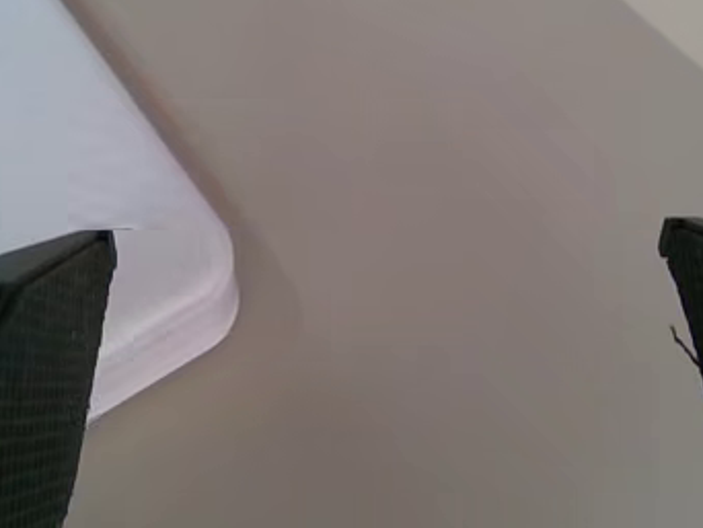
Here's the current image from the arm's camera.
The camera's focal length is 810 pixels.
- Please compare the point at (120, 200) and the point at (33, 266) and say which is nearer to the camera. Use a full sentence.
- Between the point at (120, 200) and the point at (33, 266), the one more in the foreground is the point at (33, 266).
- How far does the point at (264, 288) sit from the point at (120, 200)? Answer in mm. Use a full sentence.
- Measured in 3D, the distance from the point at (120, 200) to the point at (264, 288) is 37 millimeters.
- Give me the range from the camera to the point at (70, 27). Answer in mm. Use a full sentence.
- Relative to the camera, the point at (70, 27) sits at a depth of 201 millimeters.
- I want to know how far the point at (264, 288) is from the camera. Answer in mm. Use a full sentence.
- The range from the camera to the point at (264, 288) is 177 millimeters.
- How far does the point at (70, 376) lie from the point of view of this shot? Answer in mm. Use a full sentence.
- The point at (70, 376) appears at a camera distance of 86 millimeters.
